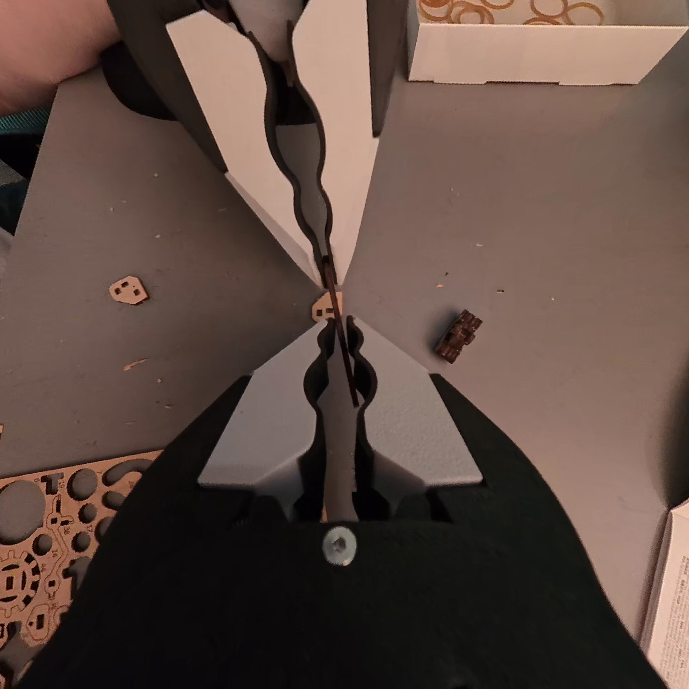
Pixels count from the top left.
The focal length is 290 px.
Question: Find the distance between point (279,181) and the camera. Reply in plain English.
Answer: It's roughly 4.5 inches from the lens.

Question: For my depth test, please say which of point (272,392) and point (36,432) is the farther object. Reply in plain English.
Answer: Point (36,432) is deeper.

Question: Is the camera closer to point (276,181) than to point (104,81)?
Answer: yes

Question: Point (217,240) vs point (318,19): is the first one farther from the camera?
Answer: yes

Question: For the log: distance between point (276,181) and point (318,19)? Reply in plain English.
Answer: About 1.9 inches apart.

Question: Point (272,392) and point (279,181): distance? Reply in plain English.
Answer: roughly 3.3 inches

